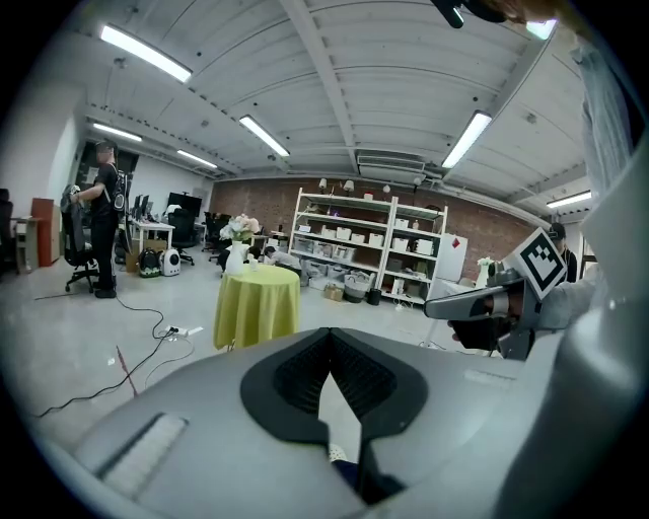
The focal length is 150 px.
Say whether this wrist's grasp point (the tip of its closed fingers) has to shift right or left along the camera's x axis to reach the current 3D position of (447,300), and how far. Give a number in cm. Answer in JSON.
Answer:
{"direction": "right", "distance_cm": 14.5}

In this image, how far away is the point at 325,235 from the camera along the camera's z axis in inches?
122.61

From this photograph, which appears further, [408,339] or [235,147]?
[235,147]

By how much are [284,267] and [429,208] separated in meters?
2.811

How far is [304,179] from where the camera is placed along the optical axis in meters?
3.922

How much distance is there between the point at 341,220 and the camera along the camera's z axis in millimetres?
3097

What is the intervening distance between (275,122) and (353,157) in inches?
64.14

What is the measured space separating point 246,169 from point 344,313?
543.4 cm

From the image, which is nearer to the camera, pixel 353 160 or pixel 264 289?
pixel 264 289

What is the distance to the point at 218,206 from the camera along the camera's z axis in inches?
199.42

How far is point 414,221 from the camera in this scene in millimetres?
3074

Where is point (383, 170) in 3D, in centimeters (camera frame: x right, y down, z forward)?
(113.1, -173.9, 276.7)

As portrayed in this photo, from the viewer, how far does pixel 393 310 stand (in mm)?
2516

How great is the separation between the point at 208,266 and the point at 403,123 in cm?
439.6

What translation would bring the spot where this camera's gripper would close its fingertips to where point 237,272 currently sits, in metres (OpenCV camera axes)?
(-0.535, 0.036, 0.719)

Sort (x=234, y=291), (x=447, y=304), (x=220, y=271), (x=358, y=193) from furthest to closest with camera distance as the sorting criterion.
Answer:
(x=358, y=193), (x=220, y=271), (x=234, y=291), (x=447, y=304)

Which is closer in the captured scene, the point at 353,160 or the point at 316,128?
the point at 316,128

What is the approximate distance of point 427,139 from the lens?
1.891m

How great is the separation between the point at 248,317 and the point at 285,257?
5.711ft

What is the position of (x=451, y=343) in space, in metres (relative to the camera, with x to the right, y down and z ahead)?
(1.659, 1.155, 1.570)

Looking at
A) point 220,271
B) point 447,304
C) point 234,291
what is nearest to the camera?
point 447,304

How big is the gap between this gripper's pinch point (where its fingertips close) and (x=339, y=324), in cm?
186.1

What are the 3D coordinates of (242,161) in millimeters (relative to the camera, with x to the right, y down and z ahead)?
(-2609, -2945, 3958)

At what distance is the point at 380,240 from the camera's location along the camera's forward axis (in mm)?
2858

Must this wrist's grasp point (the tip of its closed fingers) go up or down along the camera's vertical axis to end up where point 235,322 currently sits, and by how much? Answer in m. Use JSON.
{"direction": "down", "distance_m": 0.341}

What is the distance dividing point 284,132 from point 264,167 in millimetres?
2184

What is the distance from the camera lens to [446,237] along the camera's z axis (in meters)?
2.470
